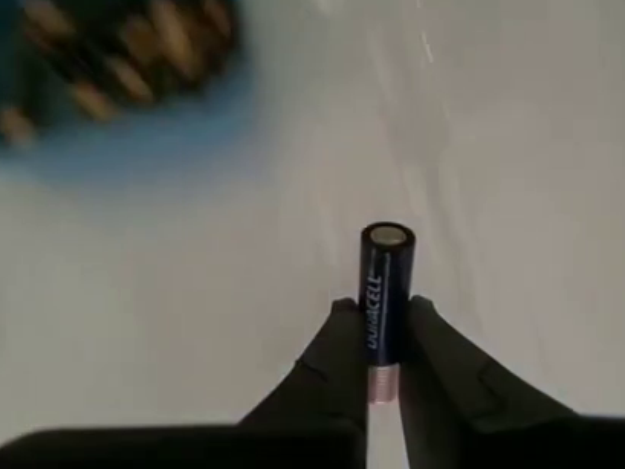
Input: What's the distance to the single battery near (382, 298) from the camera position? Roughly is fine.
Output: 93 mm.
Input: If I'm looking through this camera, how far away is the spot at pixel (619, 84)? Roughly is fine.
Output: 250 mm.
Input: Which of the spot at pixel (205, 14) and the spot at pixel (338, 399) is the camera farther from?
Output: The spot at pixel (205, 14).
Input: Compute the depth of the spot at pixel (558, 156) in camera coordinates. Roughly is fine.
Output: 248 mm.
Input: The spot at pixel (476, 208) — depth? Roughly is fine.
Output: 247 mm.
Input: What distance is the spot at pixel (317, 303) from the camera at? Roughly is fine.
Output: 247 mm.
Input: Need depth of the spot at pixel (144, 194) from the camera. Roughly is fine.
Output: 261 mm.
